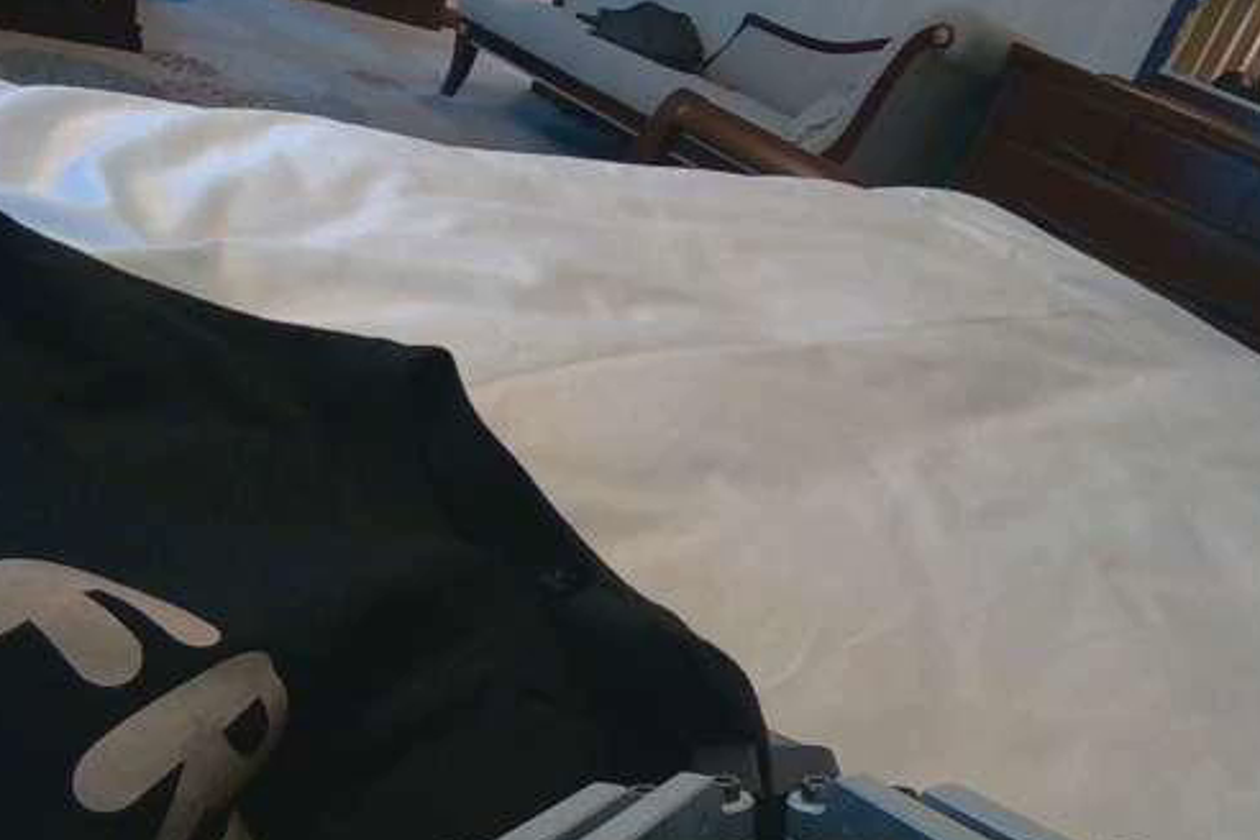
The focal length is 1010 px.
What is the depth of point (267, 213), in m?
0.513
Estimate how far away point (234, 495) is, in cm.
30.2
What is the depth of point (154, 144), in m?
0.536
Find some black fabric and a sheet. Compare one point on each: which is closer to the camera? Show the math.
Black fabric: at (654, 32), depth ≈ 347.8 cm
Sheet: at (1023, 544), depth ≈ 49.0 cm
Compare the depths: 49.0 < 347.8
Answer: sheet
